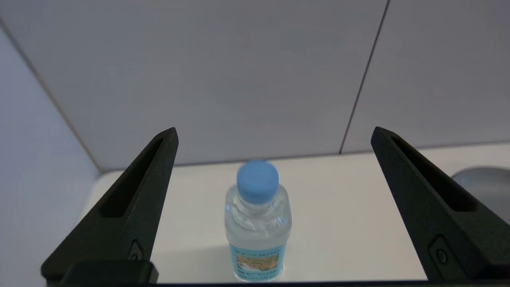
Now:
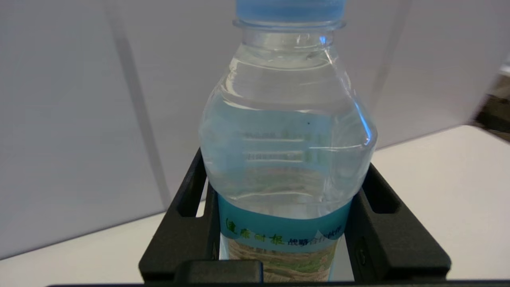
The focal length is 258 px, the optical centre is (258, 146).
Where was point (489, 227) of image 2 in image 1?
out of view
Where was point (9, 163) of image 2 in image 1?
[253, 73]
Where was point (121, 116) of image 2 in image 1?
[361, 40]
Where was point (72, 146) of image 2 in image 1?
[305, 66]
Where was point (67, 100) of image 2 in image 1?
[328, 15]
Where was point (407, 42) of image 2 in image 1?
out of view
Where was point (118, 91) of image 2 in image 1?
[374, 11]
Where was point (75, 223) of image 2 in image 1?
[266, 144]
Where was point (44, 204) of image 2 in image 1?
[255, 119]
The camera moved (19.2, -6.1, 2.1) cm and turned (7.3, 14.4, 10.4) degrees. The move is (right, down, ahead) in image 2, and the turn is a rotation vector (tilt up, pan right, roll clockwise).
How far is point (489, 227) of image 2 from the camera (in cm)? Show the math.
Match in image 1: out of view, so can't triangulate
Estimated depth ~ 44.8 cm
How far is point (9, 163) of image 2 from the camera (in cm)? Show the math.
Match in image 1: (253, 73)
Lens distortion: small
Corrected for the turn = (253, 73) rotated by (-7.3, -14.4, -10.4) degrees = (177, 113)
Parallax in x = 177 - 9 = 168 px
Pixels from centre = 177 - 258 = -81 px
Depth = (focal length * move right - pixels from centre * move ahead) / parallax = (258 * 19.2 - (-81) * 2.1) / 168 = (4953.6 - (-170.1)) / 168 = 5123.7 / 168 = 30.5 cm
